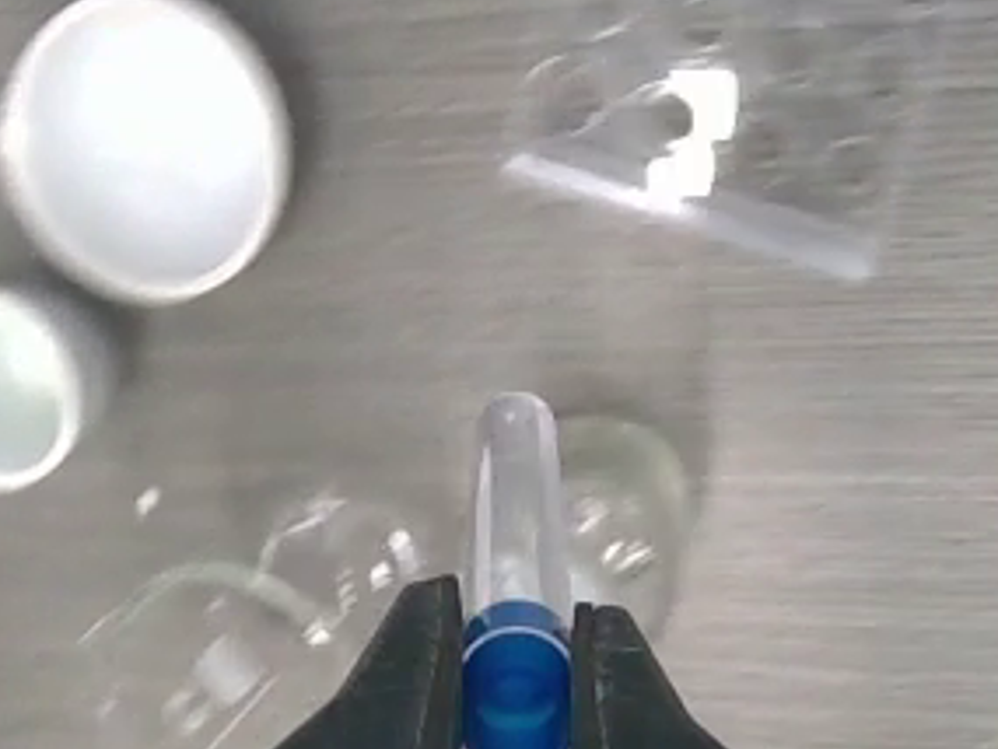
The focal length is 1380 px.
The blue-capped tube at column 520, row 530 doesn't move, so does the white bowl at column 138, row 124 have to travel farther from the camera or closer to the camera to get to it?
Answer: closer
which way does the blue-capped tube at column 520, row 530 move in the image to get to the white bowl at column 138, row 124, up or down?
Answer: up
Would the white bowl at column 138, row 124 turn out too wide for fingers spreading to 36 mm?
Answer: Yes.
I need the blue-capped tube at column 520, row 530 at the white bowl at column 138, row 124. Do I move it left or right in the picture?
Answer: left
